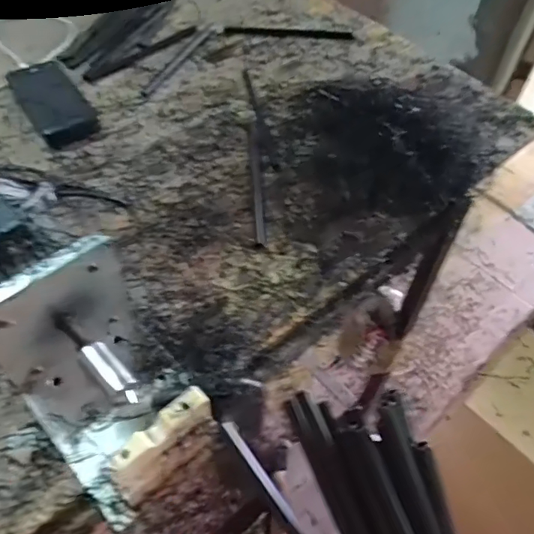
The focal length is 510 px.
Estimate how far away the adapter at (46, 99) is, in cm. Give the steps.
Edges: (28, 66), (78, 140)
True span ≈ 11.7 cm
Span in pixels = √((78 − 28)² + (140 − 66)²) = 89 px
Depth = focal length × true span ÷ span in pixels = 510 × 11.7 ÷ 89 = 67.0 cm
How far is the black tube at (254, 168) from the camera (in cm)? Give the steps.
Edges: (247, 70), (259, 246)
True span ≈ 22.2 cm
Span in pixels = √((259 − 247)² + (246 − 70)²) = 176 px
Depth = focal length × true span ÷ span in pixels = 510 × 22.2 ÷ 176 = 64.3 cm
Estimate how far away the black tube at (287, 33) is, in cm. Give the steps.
Edges: (222, 30), (353, 35)
True span ≈ 20.9 cm
Span in pixels = √((353 − 222)² + (35 − 30)²) = 131 px
Depth = focal length × true span ÷ span in pixels = 510 × 20.9 ÷ 131 = 81.4 cm
